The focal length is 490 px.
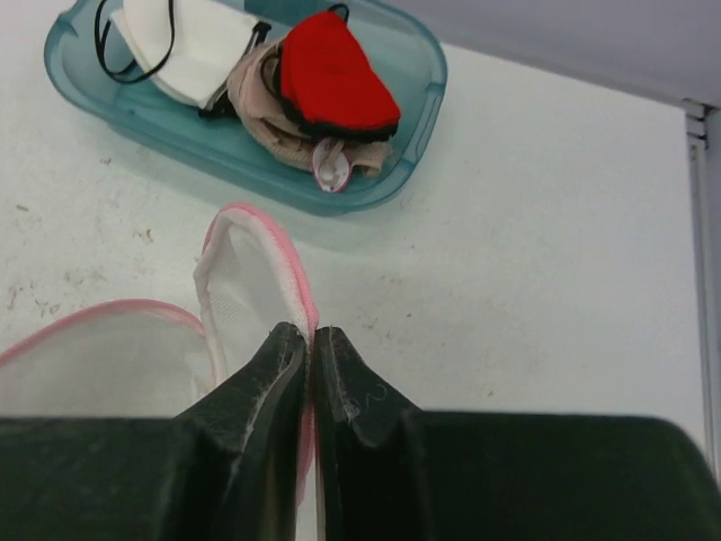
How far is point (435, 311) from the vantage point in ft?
1.63

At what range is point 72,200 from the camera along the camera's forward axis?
462 mm

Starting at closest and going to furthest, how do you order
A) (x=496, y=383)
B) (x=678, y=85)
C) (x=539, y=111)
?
(x=496, y=383) < (x=539, y=111) < (x=678, y=85)

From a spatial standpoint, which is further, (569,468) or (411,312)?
(411,312)

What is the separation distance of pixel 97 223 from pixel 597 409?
0.52 m

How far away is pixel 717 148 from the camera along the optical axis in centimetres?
66.2

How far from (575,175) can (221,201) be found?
0.41 metres

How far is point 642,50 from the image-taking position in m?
0.62

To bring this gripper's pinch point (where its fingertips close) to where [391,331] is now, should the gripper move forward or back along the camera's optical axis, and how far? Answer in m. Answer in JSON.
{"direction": "forward", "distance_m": 0.333}

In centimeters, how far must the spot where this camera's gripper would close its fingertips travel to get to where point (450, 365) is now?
35.6

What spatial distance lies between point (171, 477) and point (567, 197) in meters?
0.60

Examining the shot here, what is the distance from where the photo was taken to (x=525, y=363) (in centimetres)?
49.8

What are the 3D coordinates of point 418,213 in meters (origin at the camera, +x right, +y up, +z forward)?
(0.061, 0.061, 0.533)

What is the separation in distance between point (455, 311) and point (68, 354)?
368 millimetres

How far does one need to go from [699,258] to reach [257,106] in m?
0.52

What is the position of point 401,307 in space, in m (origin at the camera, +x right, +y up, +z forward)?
(0.040, -0.036, 0.492)

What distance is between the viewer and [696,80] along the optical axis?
0.65 metres

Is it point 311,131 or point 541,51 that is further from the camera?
point 541,51

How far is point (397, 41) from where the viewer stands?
0.53 meters

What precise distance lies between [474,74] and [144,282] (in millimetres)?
459

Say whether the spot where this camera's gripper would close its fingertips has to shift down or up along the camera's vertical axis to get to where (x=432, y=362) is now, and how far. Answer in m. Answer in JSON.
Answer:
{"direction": "down", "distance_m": 0.070}

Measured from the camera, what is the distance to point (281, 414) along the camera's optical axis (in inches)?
3.37

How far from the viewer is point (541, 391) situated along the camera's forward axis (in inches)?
19.34

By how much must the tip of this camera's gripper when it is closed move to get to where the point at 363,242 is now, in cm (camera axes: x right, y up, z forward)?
(1.9, 4.6, 36.0)

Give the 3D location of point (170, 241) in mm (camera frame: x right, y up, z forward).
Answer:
(-188, 28, 468)

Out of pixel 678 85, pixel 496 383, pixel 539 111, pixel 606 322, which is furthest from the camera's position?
pixel 678 85

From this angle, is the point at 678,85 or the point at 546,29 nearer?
the point at 546,29
